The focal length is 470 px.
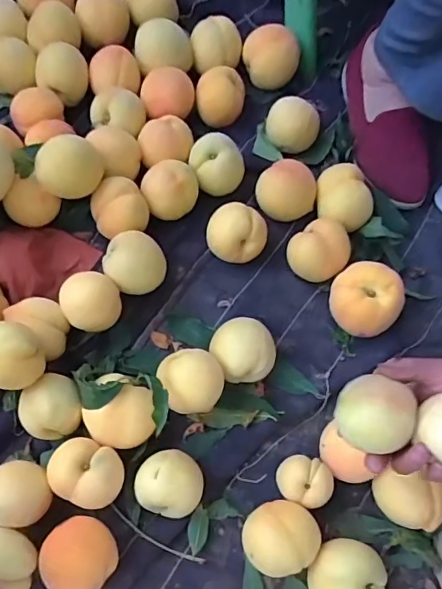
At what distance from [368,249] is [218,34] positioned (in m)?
0.336

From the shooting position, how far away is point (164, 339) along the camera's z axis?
56.0cm

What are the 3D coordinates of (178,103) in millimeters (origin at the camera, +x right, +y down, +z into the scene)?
(-57, -231, 660)

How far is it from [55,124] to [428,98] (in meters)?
0.433

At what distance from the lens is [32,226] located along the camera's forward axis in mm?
593

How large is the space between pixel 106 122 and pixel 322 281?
0.328 m

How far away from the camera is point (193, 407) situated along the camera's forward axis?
48.6 centimetres

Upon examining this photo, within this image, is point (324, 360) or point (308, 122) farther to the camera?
point (308, 122)

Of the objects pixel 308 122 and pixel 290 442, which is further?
pixel 308 122

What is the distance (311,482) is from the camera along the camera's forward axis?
46.7cm

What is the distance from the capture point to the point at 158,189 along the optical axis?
0.580 metres

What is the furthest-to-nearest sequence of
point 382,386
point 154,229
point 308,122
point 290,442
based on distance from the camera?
point 308,122 > point 154,229 > point 290,442 > point 382,386

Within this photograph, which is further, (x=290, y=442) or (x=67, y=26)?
(x=67, y=26)

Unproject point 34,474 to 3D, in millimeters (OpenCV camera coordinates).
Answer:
(-189, 185, 442)

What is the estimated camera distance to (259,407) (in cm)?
52.7

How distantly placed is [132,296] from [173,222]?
4.41 inches

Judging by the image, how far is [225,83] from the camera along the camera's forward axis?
0.652m

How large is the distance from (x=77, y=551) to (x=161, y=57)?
1.977ft

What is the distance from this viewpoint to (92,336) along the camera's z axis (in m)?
0.539

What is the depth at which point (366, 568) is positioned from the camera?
42.6 cm

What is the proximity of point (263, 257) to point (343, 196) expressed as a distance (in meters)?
0.113

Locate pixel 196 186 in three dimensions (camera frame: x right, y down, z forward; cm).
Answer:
(-3.2, -11.7, 59.3)

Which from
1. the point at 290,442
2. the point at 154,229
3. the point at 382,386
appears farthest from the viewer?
the point at 154,229
